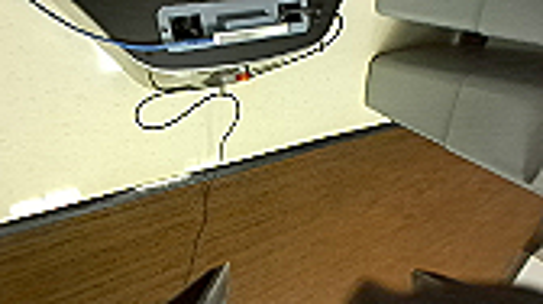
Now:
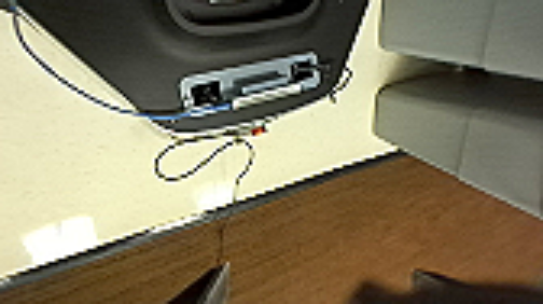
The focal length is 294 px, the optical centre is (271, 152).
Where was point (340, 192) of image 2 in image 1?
[329, 161]
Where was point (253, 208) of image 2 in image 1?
[239, 172]
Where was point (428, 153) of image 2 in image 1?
[417, 123]
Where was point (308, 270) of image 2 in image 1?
[293, 237]
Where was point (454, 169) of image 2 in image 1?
[442, 140]
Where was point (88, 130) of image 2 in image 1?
[66, 79]
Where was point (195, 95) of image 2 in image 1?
[174, 28]
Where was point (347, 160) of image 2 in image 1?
[337, 129]
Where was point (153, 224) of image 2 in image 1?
[137, 182]
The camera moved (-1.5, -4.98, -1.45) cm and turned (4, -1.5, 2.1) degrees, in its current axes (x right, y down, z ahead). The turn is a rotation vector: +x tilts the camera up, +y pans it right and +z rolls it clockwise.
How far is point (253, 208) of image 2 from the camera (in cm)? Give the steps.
Match in image 1: (239, 172)
Lens distortion: small
Without the rotation = (239, 172) rotated by (-4, 1.5, -2.1) degrees = (248, 194)
Parallax in y = 194 - 208 = -14 px
Pixels from centre = 194 - 152 = 42 px
Depth = (focal length * move down - pixels from centre * move ahead) / parallax = (294 * (-4.98) - 42 * (-1.45)) / (-14) = (-1464.12 - (-60.9)) / (-14) = -1403.22 / (-14) = 100.2 cm
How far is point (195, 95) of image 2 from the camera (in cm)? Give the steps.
Match in image 1: (174, 28)
Lens distortion: small
Without the rotation = (174, 28) rotated by (-4, 1.5, -2.1) degrees = (181, 56)
Parallax in y = 56 - 95 = -39 px
Pixels from centre = 56 - 152 = -96 px
Depth = (focal length * move down - pixels from centre * move ahead) / parallax = (294 * (-4.98) - (-96) * (-1.45)) / (-39) = (-1464.12 - 139.2) / (-39) = -1603.32 / (-39) = 41.1 cm
